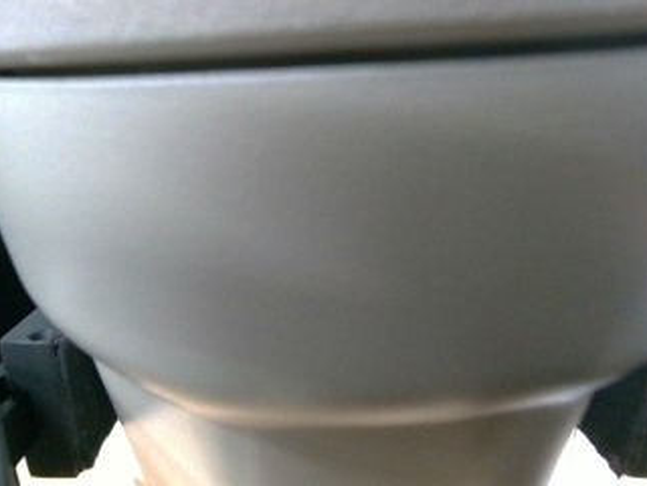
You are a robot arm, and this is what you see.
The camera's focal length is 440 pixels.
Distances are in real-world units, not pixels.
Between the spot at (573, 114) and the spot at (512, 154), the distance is 0.006 m.
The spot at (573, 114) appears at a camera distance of 0.038 m.
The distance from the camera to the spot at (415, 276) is 0.043 m.
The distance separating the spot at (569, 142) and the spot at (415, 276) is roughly 0.018 m.
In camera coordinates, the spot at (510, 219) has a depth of 0.042 m.
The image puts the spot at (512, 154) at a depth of 0.039 m.
